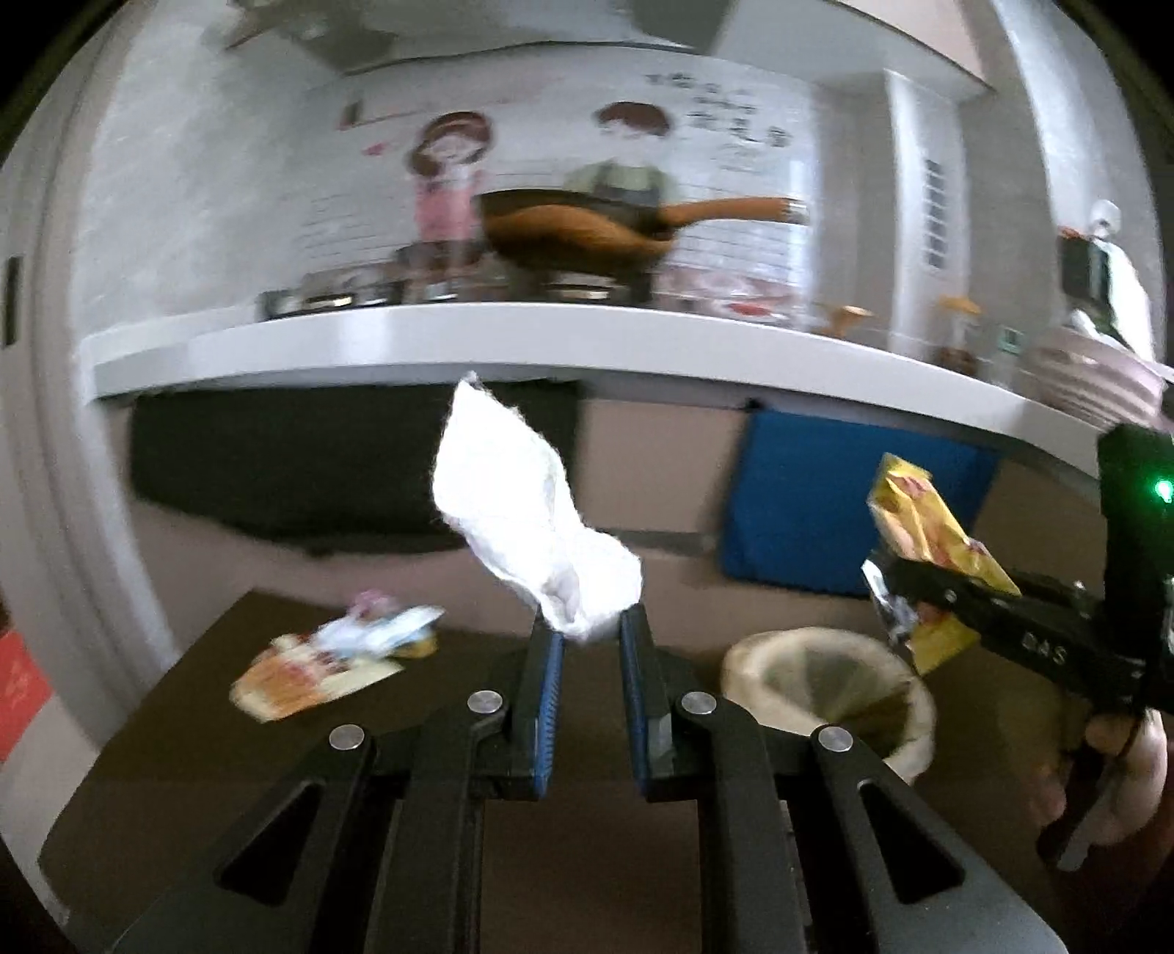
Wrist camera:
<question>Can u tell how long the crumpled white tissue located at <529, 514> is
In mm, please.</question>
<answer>Roughly 70 mm.</answer>
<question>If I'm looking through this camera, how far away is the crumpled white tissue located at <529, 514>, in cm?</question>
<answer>The crumpled white tissue located at <529, 514> sits about 11.5 cm away.</answer>
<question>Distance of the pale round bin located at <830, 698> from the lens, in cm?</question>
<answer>I'd say 44.1 cm.</answer>
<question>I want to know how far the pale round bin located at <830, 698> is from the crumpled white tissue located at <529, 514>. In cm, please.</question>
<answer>Best guess: 50.1 cm.</answer>
